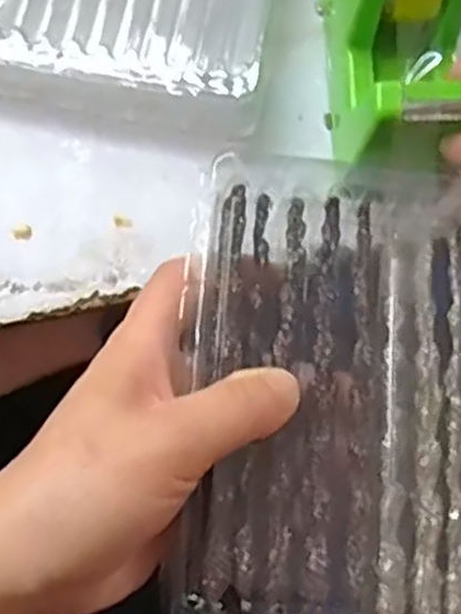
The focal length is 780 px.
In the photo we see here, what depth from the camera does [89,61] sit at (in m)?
0.331

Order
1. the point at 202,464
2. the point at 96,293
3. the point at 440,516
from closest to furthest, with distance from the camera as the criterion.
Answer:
the point at 202,464
the point at 440,516
the point at 96,293

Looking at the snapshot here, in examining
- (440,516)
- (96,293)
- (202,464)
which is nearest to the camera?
(202,464)

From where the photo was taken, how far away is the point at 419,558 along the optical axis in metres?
0.289

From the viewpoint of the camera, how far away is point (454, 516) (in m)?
0.292

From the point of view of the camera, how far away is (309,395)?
0.295 meters

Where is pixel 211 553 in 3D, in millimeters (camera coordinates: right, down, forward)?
(-7, 84, 273)

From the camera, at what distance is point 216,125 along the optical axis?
1.164ft

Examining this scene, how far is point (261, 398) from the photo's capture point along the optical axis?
0.271 meters

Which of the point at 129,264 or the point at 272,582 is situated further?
the point at 129,264

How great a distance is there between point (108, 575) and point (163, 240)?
0.145 m

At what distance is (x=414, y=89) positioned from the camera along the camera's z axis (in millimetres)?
297

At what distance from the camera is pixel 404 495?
0.294 meters

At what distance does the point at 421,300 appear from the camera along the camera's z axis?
31.0 cm

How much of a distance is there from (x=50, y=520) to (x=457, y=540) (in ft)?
0.479

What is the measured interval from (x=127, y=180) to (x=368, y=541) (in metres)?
0.182

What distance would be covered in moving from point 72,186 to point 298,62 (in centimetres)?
12.2

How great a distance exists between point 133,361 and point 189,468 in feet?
0.151

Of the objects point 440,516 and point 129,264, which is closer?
point 440,516

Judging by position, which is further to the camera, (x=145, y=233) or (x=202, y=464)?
(x=145, y=233)

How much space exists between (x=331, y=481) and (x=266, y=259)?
85 mm

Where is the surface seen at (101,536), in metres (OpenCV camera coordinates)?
(-0.041, 0.071, 0.246)

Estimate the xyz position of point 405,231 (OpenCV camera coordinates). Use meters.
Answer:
(0.069, -0.031, 0.314)
